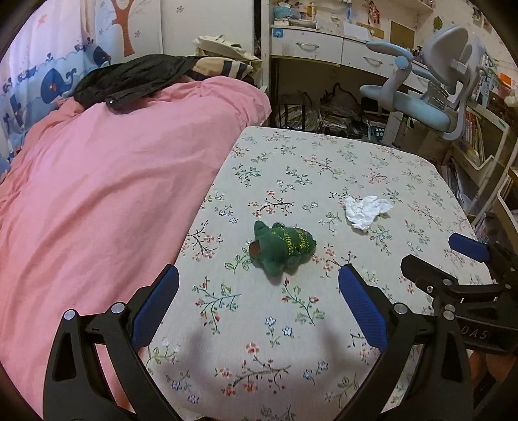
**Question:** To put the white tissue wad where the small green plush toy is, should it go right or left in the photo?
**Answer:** Left.

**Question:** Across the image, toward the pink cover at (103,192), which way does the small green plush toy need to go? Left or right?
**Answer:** Left.

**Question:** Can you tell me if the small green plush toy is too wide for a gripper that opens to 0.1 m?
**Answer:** Nope.

